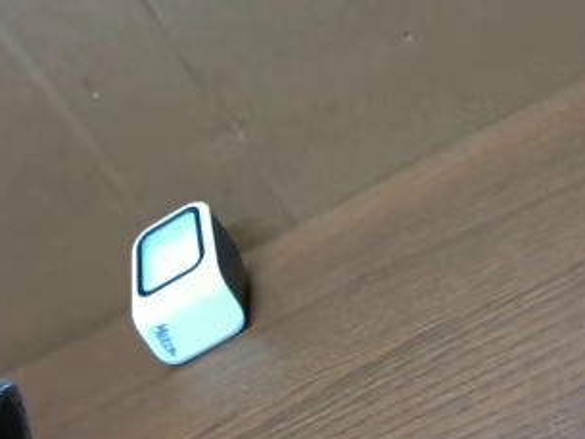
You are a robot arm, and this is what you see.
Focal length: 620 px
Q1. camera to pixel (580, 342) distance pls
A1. ~13.0 inches

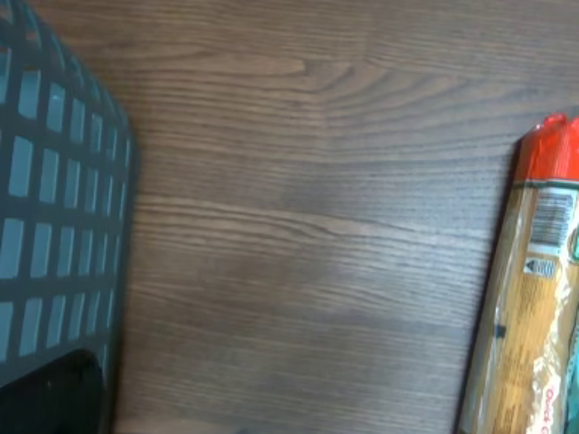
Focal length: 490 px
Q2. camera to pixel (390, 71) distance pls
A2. ~14.9 inches

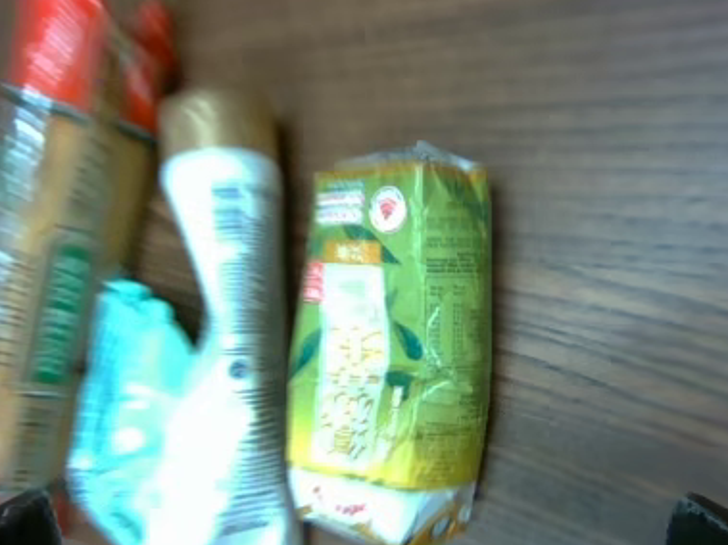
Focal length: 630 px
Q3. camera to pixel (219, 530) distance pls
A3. ~8.8 inches

